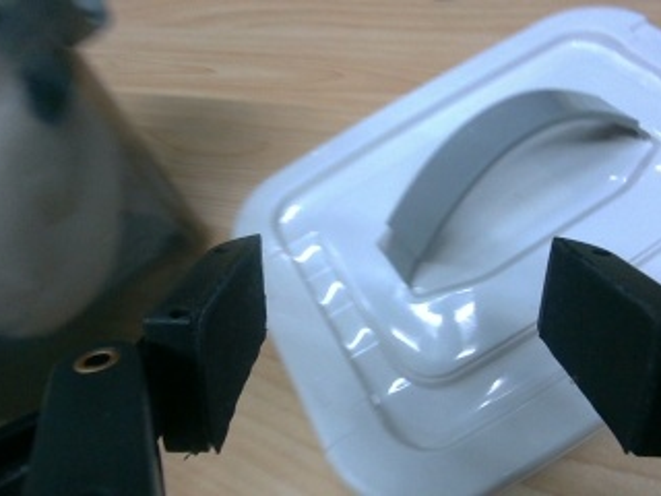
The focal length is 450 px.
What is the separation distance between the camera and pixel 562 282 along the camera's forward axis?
92 mm

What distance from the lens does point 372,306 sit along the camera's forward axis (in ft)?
0.632

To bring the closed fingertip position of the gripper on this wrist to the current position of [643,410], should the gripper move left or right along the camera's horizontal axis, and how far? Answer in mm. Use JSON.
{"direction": "right", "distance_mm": 35}

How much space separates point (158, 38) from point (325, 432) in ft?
1.078

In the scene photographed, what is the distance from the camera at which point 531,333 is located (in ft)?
0.553

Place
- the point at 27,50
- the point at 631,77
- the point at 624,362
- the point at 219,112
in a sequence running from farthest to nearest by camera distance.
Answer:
the point at 219,112 > the point at 631,77 > the point at 27,50 > the point at 624,362

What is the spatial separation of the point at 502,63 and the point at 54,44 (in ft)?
0.680

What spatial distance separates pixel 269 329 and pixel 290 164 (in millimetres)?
97

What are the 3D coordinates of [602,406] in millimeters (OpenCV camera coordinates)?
(50, 29, 79)

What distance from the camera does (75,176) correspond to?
0.174 m

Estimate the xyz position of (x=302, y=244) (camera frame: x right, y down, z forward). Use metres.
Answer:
(-0.013, -0.001, 0.212)

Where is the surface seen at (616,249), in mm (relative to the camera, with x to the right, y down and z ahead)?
(117, 0, 175)

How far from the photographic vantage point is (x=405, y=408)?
0.168 metres

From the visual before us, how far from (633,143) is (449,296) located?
11.0 centimetres

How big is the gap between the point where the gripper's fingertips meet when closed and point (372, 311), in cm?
8.3

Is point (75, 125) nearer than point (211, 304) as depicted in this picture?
No

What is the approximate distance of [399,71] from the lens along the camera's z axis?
265mm

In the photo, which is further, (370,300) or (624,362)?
(370,300)

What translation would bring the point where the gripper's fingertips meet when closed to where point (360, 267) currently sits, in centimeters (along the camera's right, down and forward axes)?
(-0.2, 0.2, 8.9)

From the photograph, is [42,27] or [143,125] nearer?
[42,27]

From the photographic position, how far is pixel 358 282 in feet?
0.654

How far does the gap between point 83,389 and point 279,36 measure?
30.4cm

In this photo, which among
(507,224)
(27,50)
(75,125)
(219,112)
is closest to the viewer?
(27,50)

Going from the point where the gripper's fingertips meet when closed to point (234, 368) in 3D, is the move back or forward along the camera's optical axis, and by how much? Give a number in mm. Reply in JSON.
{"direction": "back", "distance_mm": 28}

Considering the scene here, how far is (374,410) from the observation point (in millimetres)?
171

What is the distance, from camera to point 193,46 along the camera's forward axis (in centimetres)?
33.8

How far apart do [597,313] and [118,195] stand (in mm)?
182
